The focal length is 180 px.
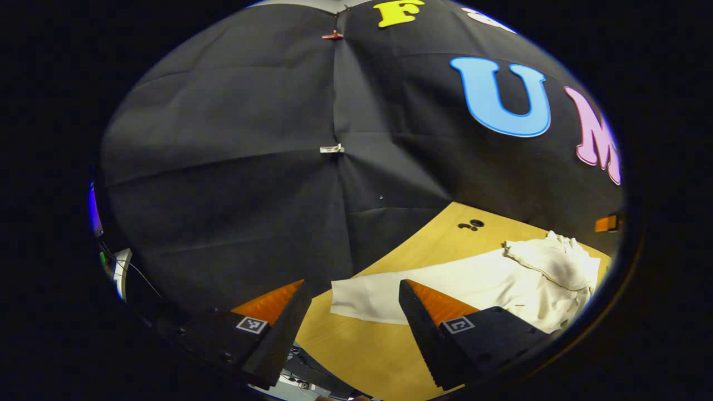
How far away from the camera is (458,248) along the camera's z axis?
42.3 centimetres

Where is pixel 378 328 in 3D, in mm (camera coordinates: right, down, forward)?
(39, 243, 241)

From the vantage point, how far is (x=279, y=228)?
1.801 feet

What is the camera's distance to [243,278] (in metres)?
0.485

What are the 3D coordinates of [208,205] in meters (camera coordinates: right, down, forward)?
(-0.431, -0.003, 0.389)

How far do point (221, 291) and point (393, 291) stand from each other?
58.8cm

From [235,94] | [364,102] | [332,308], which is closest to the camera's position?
[332,308]

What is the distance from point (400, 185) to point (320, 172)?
12.21 inches

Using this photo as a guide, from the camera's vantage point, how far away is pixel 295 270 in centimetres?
60.2

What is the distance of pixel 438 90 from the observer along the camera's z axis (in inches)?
16.60

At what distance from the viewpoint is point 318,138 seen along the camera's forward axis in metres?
0.565

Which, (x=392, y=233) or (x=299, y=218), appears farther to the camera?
(x=392, y=233)

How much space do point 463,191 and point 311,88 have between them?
2.314ft

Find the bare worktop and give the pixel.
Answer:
(356,345)

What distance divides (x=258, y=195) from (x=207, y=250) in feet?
0.899

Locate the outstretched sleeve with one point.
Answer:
(438, 276)

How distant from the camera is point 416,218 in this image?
705mm

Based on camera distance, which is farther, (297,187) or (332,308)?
(297,187)

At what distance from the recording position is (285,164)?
52.0 cm
